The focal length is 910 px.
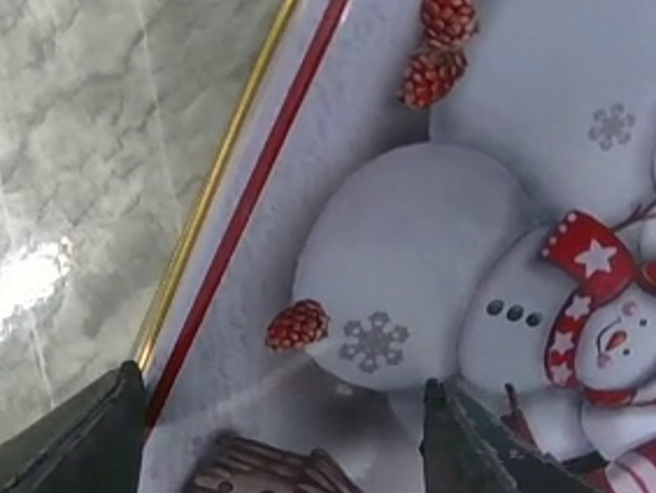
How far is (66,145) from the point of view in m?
0.187

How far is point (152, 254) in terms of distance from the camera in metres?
0.199

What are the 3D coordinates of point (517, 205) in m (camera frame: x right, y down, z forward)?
(0.029, -0.006, 0.141)

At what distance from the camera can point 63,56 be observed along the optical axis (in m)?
0.180

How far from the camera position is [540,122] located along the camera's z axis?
5.35 inches

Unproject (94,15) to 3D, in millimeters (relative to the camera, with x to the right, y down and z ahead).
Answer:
(-45, -45, 177)

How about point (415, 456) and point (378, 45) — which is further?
point (415, 456)

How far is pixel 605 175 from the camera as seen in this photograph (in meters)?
0.139

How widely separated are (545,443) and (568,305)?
0.027m

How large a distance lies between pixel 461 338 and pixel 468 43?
0.047 metres

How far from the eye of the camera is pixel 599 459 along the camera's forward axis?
0.522 ft

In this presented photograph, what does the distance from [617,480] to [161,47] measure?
119 millimetres

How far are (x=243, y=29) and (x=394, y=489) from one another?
9.3 centimetres

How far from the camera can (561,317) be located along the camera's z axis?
147 millimetres

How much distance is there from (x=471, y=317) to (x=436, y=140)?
0.030 meters

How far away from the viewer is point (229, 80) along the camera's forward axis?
18.6 centimetres

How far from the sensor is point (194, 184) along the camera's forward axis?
0.636ft

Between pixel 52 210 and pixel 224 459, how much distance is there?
71mm

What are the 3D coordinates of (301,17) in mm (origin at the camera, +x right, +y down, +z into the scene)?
(-4, -32, 131)
